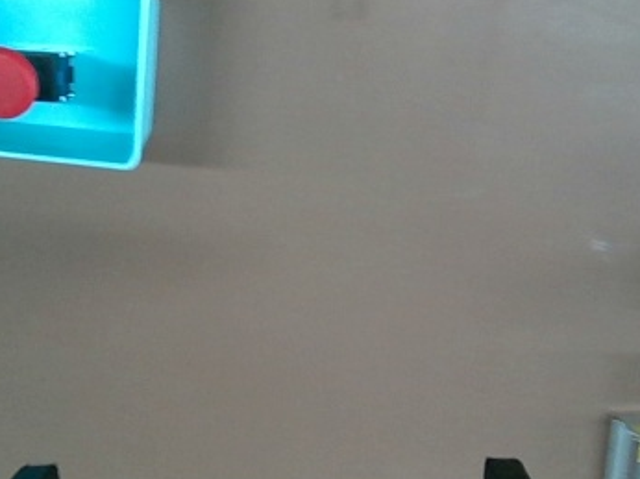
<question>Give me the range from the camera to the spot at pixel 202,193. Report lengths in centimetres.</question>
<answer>48.0</answer>
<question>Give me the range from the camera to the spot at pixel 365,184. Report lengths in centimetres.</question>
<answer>48.3</answer>
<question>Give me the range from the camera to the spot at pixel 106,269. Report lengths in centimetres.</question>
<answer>49.1</answer>
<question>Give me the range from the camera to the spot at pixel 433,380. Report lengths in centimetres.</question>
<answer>52.6</answer>
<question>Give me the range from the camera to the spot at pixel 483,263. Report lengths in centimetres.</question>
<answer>50.3</answer>
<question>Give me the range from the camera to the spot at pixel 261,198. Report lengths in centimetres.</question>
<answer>48.2</answer>
